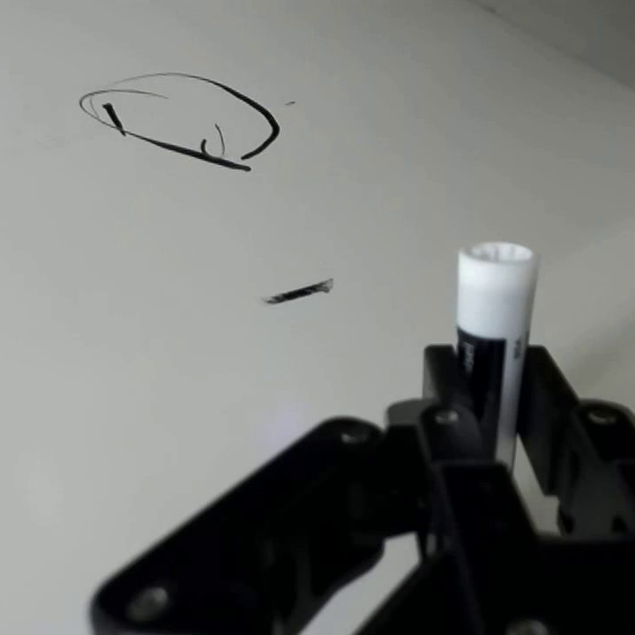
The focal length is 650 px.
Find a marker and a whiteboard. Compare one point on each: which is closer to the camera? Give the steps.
Marker: at (496, 283), depth ≈ 14.4 cm
Whiteboard: at (57, 376), depth ≈ 22.0 cm
Depths: 14.4 < 22.0
Answer: marker
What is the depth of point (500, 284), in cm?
14.4
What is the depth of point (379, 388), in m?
0.244
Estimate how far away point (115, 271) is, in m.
0.257
